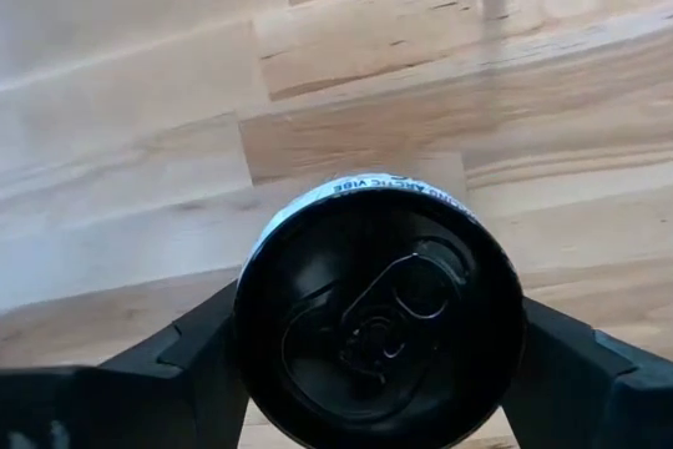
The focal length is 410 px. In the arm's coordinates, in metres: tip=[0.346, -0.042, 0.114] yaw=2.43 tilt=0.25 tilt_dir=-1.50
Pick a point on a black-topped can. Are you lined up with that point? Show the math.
Black-topped can: pixel (378, 317)
Where the gripper would land: (381, 293)
Error right in the image ≈ 0.002 m
Error up in the image ≈ 0.004 m
Image right, in the arm's axes = (cos(yaw), sin(yaw)) = (cos(2.43), sin(2.43)) = (-0.757, 0.653)
Image up, in the arm's axes = (-sin(yaw), cos(yaw)) = (-0.653, -0.757)
Move = error right × image right + error up × image up = 0.002 × (-0.757, 0.653) + 0.004 × (-0.653, -0.757) = (-0.004, -0.002) m
New position = tip + move = (0.346, -0.042) + (-0.004, -0.002) = (0.342, -0.044) m
Distance to move = √((-0.004)² + (-0.002)²) = 0.004 m
Lined up (within 0.02 m)? 0.004 < 0.02, so yes
